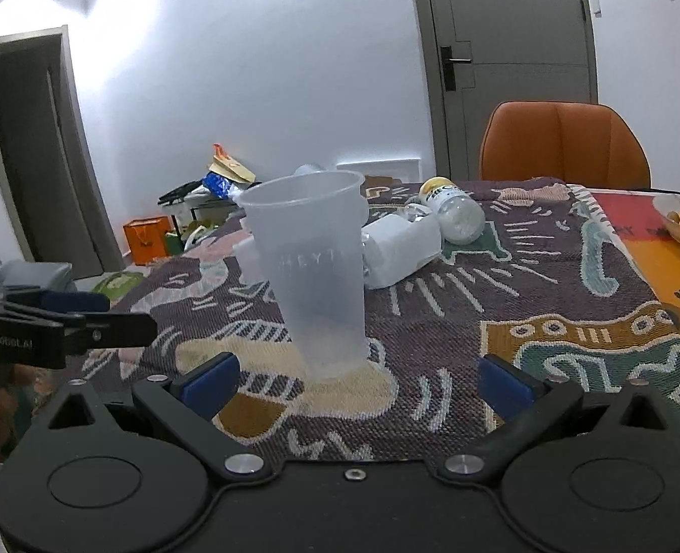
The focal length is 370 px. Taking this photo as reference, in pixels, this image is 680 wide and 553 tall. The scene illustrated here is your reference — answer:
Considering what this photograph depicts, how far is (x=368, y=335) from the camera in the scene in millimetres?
344

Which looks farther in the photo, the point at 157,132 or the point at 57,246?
the point at 57,246

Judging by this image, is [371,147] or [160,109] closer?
[371,147]

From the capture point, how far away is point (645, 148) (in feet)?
3.370

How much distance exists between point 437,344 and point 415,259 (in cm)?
12.4

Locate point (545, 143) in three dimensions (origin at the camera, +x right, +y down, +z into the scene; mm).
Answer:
(536, -347, 836)

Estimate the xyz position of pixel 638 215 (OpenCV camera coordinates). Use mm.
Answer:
(507, -101, 485)

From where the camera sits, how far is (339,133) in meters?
1.949

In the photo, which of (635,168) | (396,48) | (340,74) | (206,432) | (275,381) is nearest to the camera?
(206,432)

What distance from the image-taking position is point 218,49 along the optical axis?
72.63 inches

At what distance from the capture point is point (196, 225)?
89.01 inches

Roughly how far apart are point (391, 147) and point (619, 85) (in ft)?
4.003

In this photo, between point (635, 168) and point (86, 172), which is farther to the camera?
point (86, 172)

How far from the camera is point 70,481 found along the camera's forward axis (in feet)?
0.141

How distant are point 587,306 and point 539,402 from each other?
1.011 ft

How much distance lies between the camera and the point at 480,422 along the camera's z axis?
0.233m

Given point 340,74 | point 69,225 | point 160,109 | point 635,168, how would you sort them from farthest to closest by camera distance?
point 69,225, point 160,109, point 340,74, point 635,168

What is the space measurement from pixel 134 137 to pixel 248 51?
43.22 inches

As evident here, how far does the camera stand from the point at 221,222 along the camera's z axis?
2217 millimetres

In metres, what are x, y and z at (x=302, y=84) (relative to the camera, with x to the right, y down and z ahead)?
(-0.213, -1.042, 1.858)

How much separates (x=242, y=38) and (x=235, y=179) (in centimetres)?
84.1

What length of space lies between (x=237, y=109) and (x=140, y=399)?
89.14 inches

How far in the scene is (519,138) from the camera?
839 millimetres
